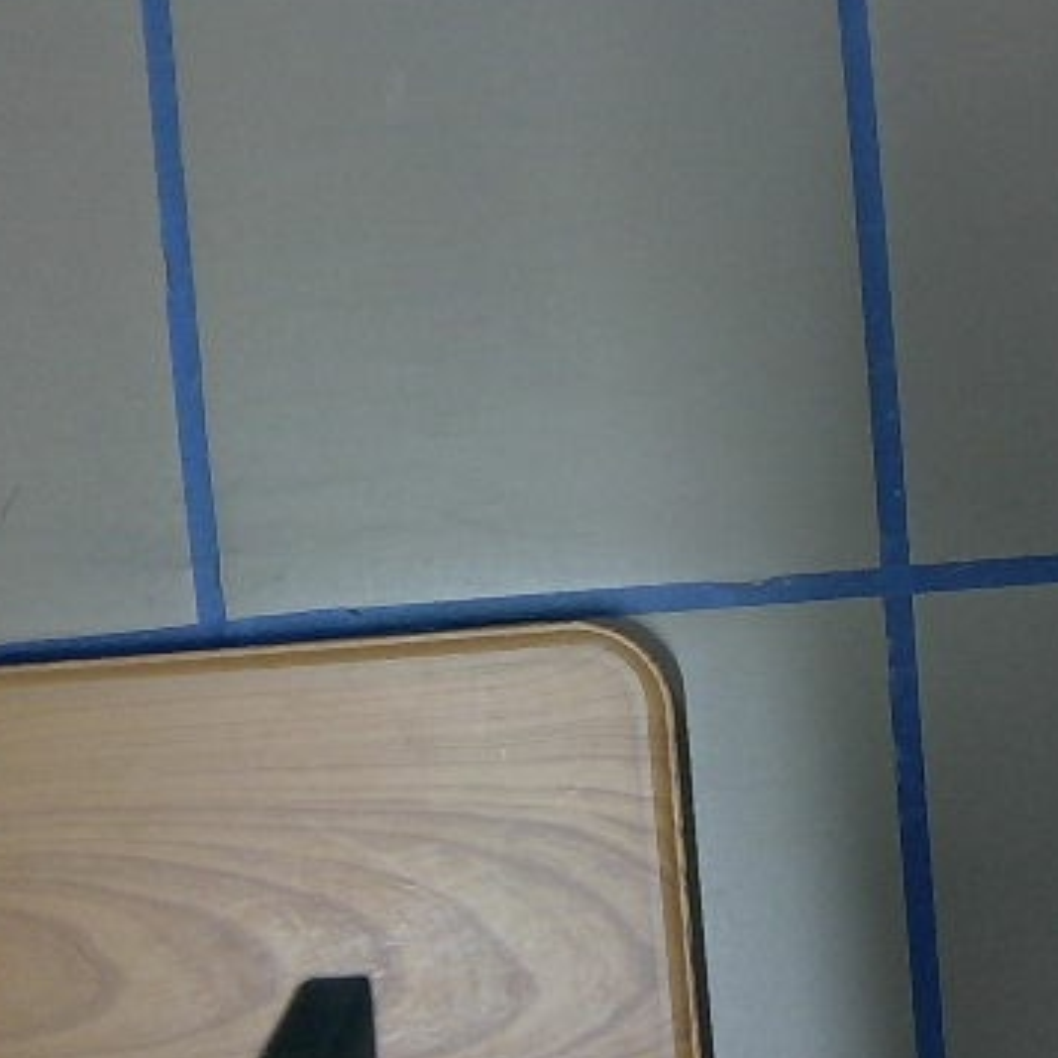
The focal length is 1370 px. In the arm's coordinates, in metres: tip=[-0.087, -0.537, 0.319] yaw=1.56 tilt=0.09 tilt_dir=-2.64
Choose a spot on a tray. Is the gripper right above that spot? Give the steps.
Tray: pixel (164, 922)
Going straight down, the gripper lands at: (759, 650)
Gap right in the image ≈ -0.214 m
Gap up in the image ≈ -0.096 m
Image right, in the arm's axes = (cos(yaw), sin(yaw)) = (cos(1.56), sin(1.56)) = (0.011, 1.000)
Image up, in the arm's axes = (-sin(yaw), cos(yaw)) = (-1.000, 0.011)
Move = gap right × image right + gap up × image up = -0.214 × (0.011, 1.000) + (-0.096) × (-1.000, 0.011) = (0.094, -0.215) m
New position = tip + move = (-0.087, -0.537) + (0.094, -0.215) = (0.007, -0.752) m
Distance to move = √(0.094² + (-0.215)²) = 0.235 m
Lined up (within 0.02 m)? 0.235 ≥ 0.02, so no
